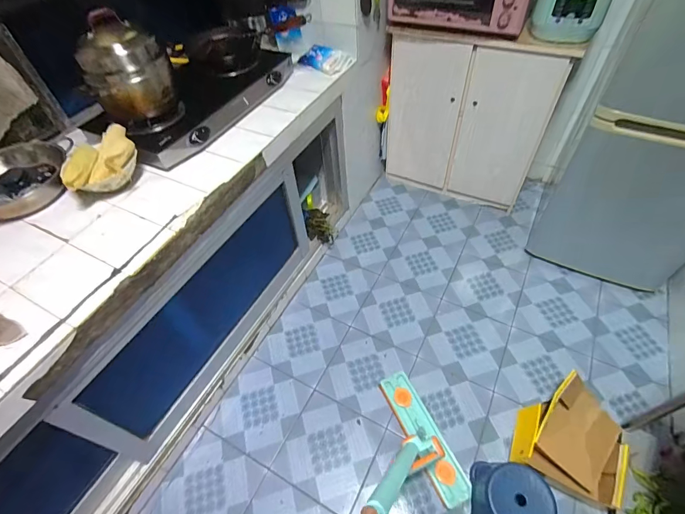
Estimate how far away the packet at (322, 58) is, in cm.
137.1
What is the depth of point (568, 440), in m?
1.076
